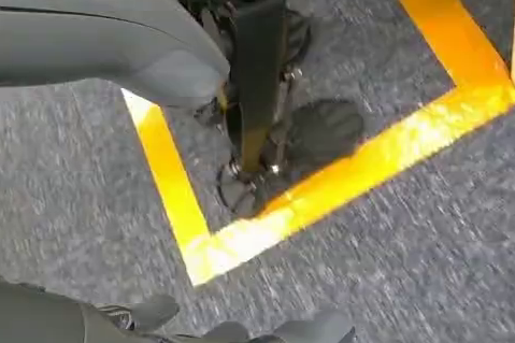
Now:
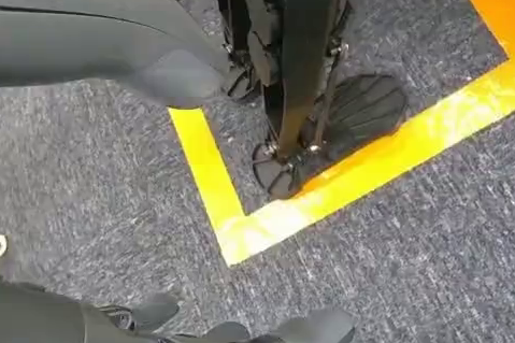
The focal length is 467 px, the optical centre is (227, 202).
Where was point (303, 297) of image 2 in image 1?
[266, 315]
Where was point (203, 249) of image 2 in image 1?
[169, 268]
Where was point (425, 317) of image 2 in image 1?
[382, 333]
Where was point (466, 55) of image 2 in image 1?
[417, 83]
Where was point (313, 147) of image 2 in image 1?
[275, 169]
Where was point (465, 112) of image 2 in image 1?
[417, 136]
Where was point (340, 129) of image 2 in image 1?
[301, 151]
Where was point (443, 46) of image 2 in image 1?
[397, 74]
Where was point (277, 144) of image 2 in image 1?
[240, 165]
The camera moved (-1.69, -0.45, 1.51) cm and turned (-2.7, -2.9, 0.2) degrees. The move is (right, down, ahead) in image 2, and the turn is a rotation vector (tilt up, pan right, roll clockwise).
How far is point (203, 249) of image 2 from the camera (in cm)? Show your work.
In image 1: (169, 268)
Lens distortion: small
Corrected for the turn = (169, 268) rotated by (2.7, 2.9, -0.2) degrees = (193, 246)
Parallax in x = 193 - 203 = -10 px
Pixels from centre = 193 - 227 = -34 px
Depth = (focal length * move right - pixels from centre * move ahead) / parallax = (467 * (-1.69) - (-34) * 1.51) / (-10) = (-789.23 - (-51.34)) / (-10) = -737.89 / (-10) = 73.8 cm
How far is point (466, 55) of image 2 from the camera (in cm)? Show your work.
In image 1: (417, 83)
Lens distortion: small
Corrected for the turn = (417, 83) rotated by (2.7, 2.9, -0.2) degrees = (447, 56)
Parallax in x = 447 - 466 = -19 px
Pixels from centre = 447 - 227 = 220 px
Depth = (focal length * move right - pixels from centre * move ahead) / parallax = (467 * (-1.69) - 220 * 1.51) / (-19) = (-789.23 - 332.2) / (-19) = -1121.43 / (-19) = 59.0 cm
